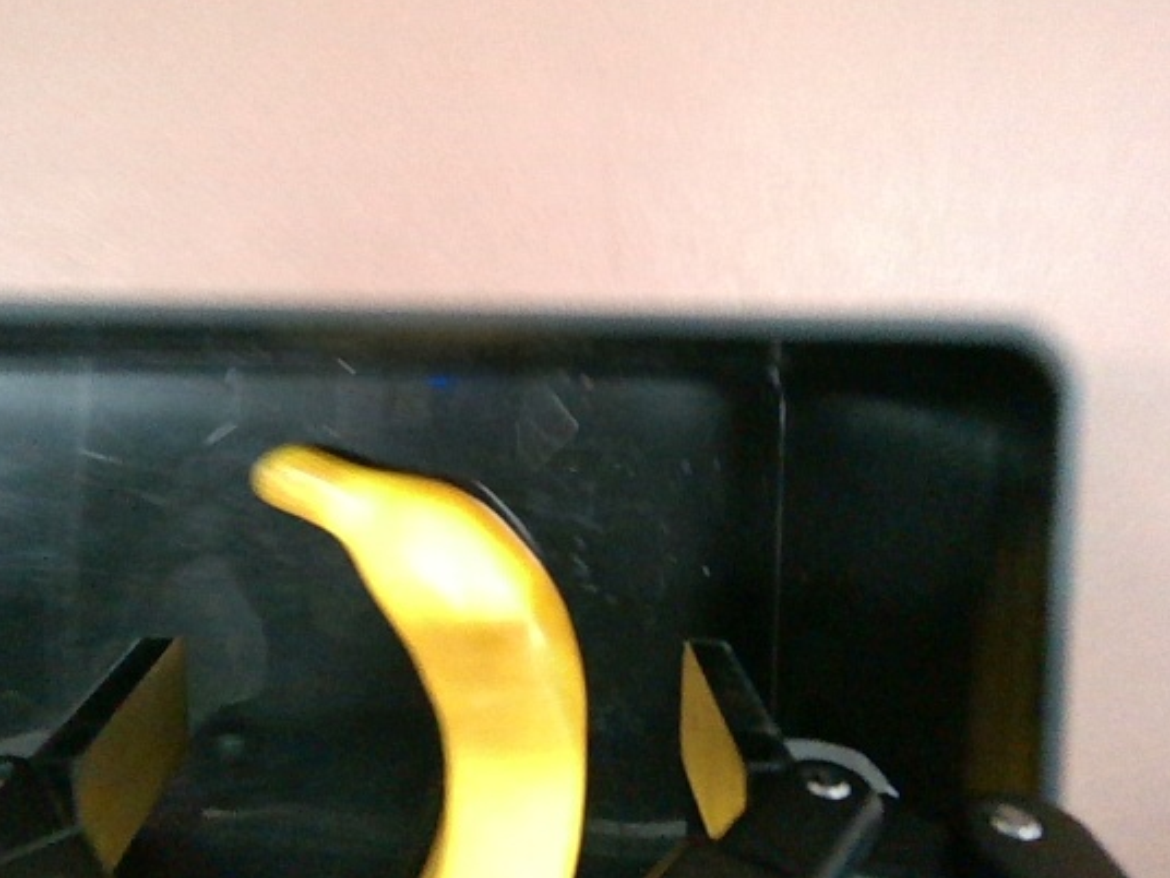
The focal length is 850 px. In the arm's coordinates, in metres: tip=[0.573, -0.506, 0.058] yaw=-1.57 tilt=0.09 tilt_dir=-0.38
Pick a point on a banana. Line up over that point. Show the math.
Banana: at (468, 656)
Where the gripper would land: (438, 635)
Error right in the image ≈ 0.007 m
Error up in the image ≈ -0.004 m
Image right, in the arm's axes = (cos(yaw), sin(yaw)) = (cos(-1.57), sin(-1.57)) = (0.001, -1.000)
Image up, in the arm's axes = (-sin(yaw), cos(yaw)) = (1.000, 0.001)
Move = error right × image right + error up × image up = 0.007 × (0.001, -1.000) + (-0.004) × (1.000, 0.001) = (-0.004, -0.007) m
New position = tip + move = (0.573, -0.506) + (-0.004, -0.007) = (0.569, -0.513) m
Length of the move = √((-0.004)² + (-0.007)²) = 0.008 m
Lined up before the move (within 0.02 m)? 0.008 < 0.02, so yes
